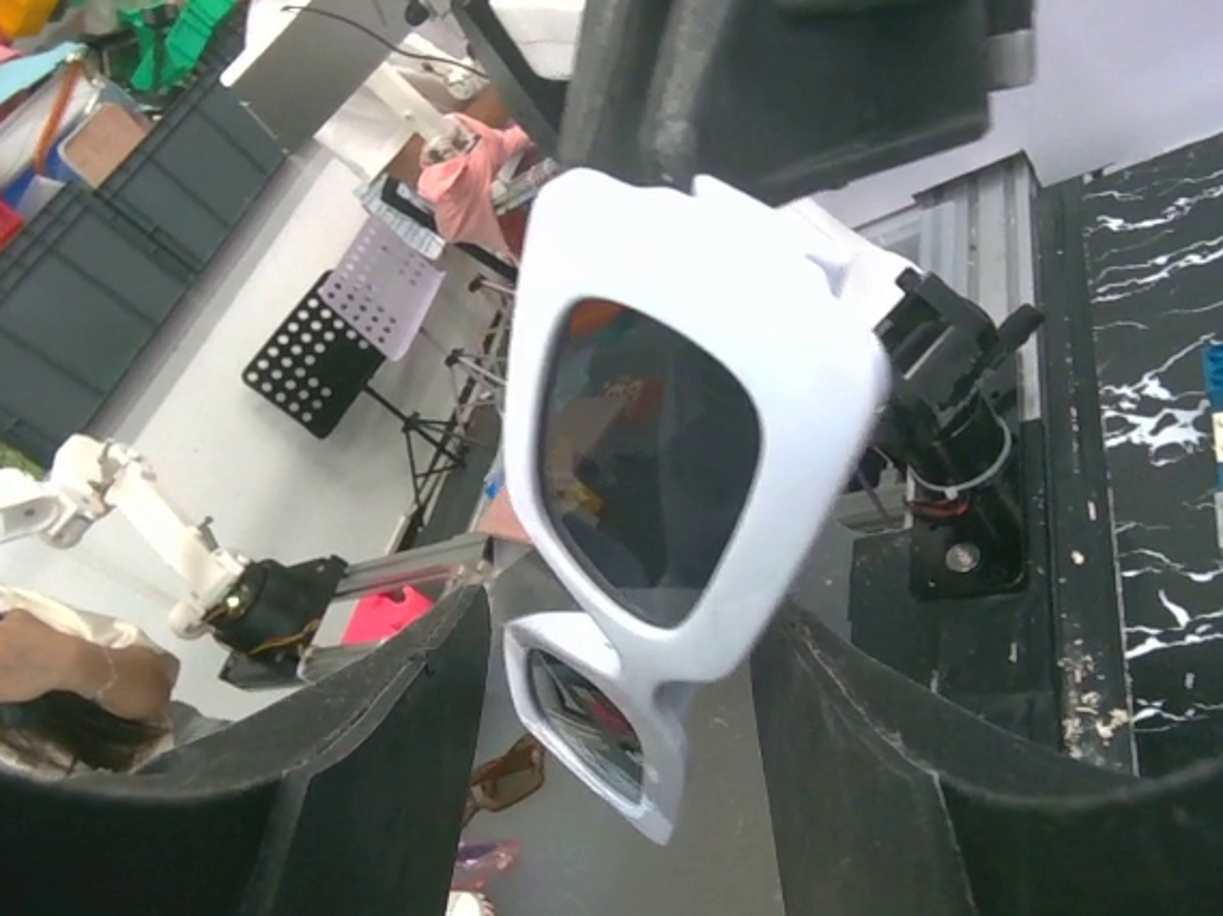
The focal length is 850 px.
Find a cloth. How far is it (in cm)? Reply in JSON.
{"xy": [456, 185], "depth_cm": 132.2}
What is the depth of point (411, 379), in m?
2.661
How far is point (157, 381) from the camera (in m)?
2.091
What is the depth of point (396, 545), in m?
2.513
